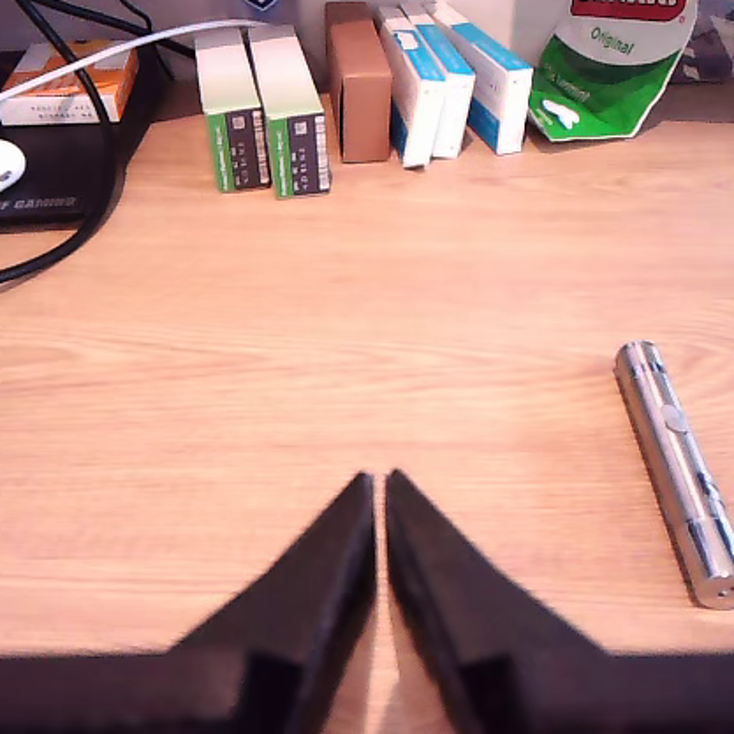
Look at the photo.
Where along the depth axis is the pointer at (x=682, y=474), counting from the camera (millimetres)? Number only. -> 264
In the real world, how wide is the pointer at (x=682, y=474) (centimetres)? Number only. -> 2
